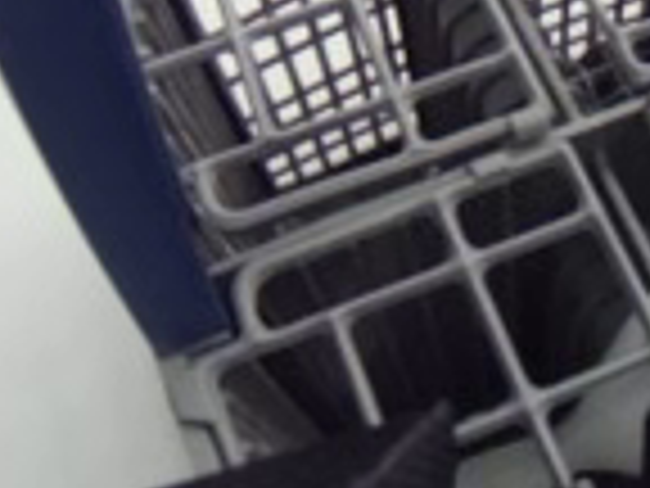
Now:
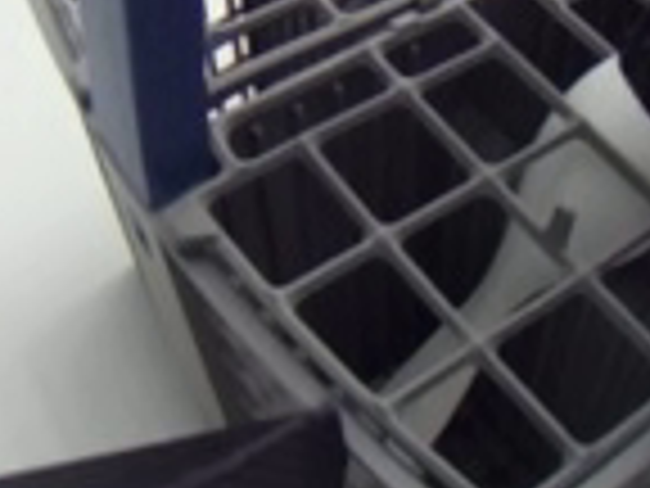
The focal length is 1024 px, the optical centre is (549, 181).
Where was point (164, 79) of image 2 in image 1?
[142, 264]
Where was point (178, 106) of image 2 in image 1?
[165, 283]
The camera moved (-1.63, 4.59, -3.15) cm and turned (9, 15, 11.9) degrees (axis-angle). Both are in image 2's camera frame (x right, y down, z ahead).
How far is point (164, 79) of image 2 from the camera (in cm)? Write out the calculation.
In image 1: (142, 264)
Lens distortion: too large to triangulate
Estimated depth ≈ 11.4 cm
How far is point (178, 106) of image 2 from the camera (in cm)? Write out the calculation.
In image 1: (165, 283)
Lens distortion: too large to triangulate
Estimated depth ≈ 11.8 cm
